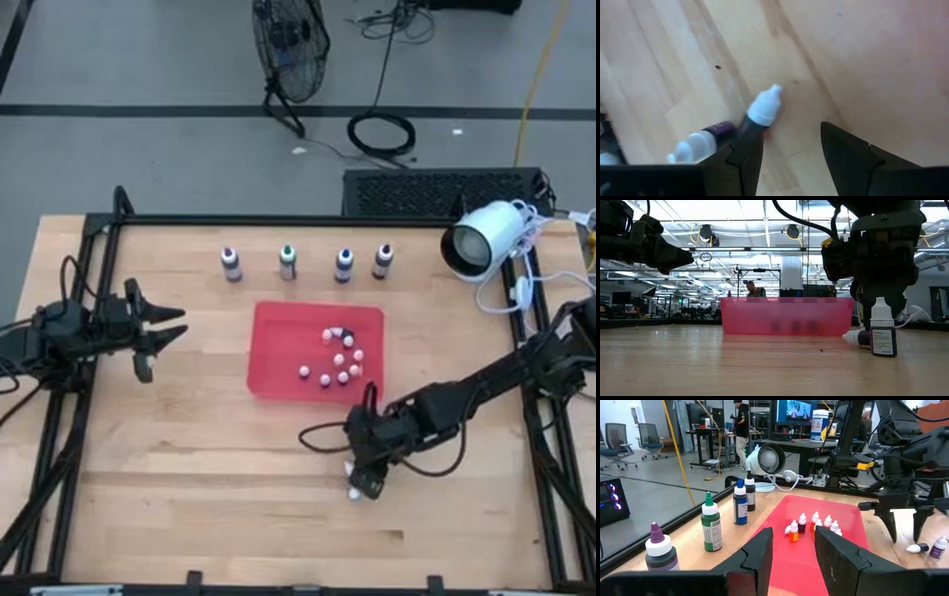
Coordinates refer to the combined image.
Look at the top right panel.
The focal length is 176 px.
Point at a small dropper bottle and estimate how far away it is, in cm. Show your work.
Position in the image: (758, 114)
Edges: (751, 104), (776, 117)
Size in the image = sqrt((776 - 751)^2 + (117 - 104)^2) = 28 px
Real size: about 1.7 cm
Depth = focal length * real size / size in the image = 176 * 1.7 / 28 = 10.7 cm
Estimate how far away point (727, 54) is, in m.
0.128
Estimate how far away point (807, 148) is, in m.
0.112
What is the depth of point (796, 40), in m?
0.106
